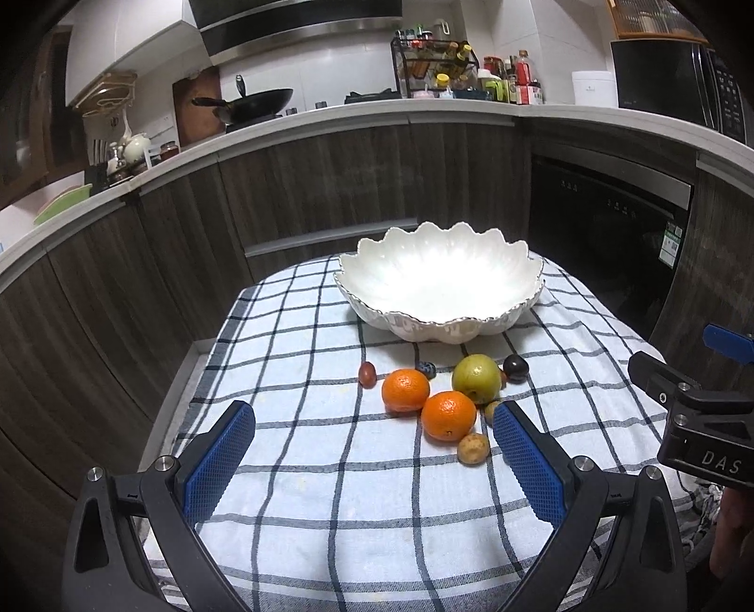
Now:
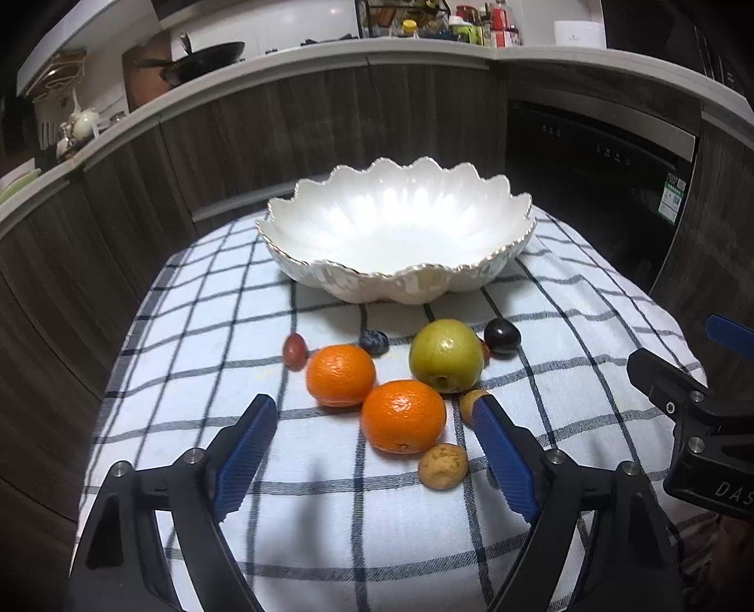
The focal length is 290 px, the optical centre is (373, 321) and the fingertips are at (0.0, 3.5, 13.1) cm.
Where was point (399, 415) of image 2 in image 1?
[448, 411]
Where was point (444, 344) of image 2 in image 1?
[475, 369]
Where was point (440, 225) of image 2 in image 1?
[472, 281]
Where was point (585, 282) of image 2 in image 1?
[584, 327]
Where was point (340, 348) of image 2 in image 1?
[407, 371]
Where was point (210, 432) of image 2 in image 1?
[300, 431]
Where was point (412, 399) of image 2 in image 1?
[456, 401]
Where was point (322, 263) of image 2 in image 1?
[396, 313]
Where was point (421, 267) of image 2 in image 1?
[462, 319]
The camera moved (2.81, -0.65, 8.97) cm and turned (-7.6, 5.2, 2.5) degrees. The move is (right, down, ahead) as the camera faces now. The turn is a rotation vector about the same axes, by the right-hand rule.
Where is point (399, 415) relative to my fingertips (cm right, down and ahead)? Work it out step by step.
In image 1: (448, 411)
Lens distortion: too large to triangulate
Depth ≈ 13.7 cm
Right of the camera ≈ 1.3 cm
Down from the camera ≈ 4.7 cm
Offset = (right, down, depth) - fingertips = (1.3, 4.7, 13.7) - (0.0, 3.5, 13.1) = (1.3, 1.2, 0.6) cm
Is that point where the fingertips would close? maybe
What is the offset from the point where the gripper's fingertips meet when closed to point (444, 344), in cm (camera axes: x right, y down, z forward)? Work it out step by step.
In image 1: (475, 369)
Lens distortion: too large to triangulate
Depth ≈ 16.3 cm
Right of the camera ≈ 4.1 cm
Down from the camera ≈ 1.4 cm
Offset = (right, down, depth) - fingertips = (4.1, 1.4, 16.3) - (0.0, 3.5, 13.1) = (4.1, -2.1, 3.2) cm
Is that point where the fingertips would close? no
